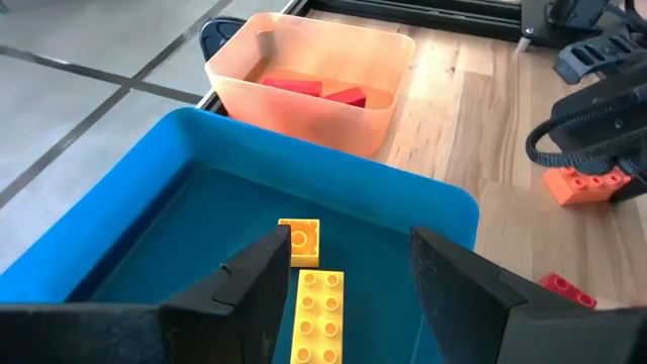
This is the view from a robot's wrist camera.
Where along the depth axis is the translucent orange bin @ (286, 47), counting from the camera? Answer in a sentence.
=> The photo places the translucent orange bin @ (286, 47) at a depth of 39.5 cm.
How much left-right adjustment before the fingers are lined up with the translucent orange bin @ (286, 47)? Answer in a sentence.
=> Relative to the jaws, the side-to-side position of the translucent orange bin @ (286, 47) is 5.9 cm to the left.
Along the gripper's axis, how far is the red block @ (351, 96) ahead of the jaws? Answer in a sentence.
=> The axial distance from the jaws to the red block @ (351, 96) is 24.8 cm.
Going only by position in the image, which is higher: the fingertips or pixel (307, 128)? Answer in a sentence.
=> In the image, pixel (307, 128) appears higher than the fingertips.
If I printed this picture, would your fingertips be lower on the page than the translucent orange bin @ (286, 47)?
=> Yes.
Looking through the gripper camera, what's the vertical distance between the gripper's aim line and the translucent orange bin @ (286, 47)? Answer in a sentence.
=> The up/down offset of the translucent orange bin @ (286, 47) from the tool axis, in the gripper frame, is 7.8 cm up.
